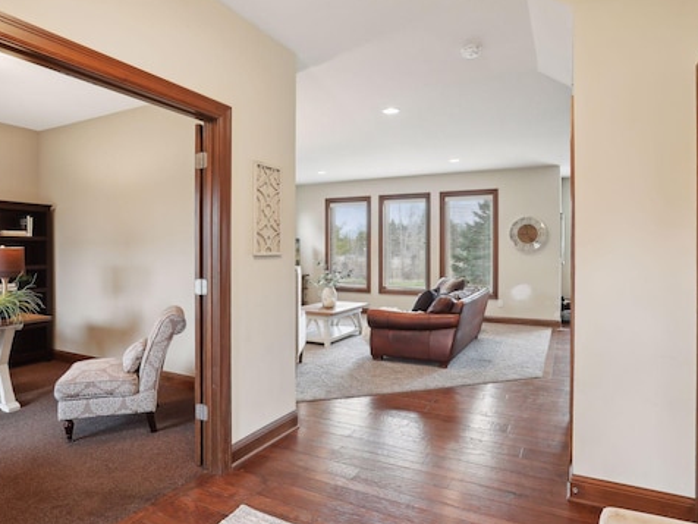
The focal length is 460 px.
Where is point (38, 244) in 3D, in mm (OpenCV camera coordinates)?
(-3624, -205, 5187)

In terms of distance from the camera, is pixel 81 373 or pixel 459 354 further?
pixel 459 354

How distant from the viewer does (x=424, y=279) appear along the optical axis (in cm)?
896

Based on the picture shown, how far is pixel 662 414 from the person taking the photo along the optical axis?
2.26 meters

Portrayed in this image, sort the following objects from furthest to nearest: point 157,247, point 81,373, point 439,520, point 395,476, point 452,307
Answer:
point 452,307 → point 157,247 → point 81,373 → point 395,476 → point 439,520

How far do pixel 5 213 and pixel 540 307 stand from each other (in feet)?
26.1

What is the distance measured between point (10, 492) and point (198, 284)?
4.77 feet

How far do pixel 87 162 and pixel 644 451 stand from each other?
539cm

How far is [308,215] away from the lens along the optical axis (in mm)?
10020

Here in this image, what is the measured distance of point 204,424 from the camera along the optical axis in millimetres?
2672

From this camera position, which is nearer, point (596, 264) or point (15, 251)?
point (596, 264)

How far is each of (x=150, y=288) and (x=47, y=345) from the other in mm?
1839

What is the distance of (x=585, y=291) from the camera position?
239 centimetres

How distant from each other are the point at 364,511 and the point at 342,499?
15 cm

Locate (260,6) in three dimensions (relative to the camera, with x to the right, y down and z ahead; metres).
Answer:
(-0.52, -1.48, 2.61)

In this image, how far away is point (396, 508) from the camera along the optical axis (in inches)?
90.8

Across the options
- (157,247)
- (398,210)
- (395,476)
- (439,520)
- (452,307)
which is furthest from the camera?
(398,210)

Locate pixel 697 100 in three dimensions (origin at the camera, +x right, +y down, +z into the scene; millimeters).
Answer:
(1572, -731, 2131)

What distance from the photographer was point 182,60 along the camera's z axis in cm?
235

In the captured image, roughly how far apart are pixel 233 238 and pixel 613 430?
88.7 inches

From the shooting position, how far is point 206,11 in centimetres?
248

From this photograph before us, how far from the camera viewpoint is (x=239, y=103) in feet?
8.94

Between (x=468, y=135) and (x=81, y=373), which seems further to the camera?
(x=468, y=135)
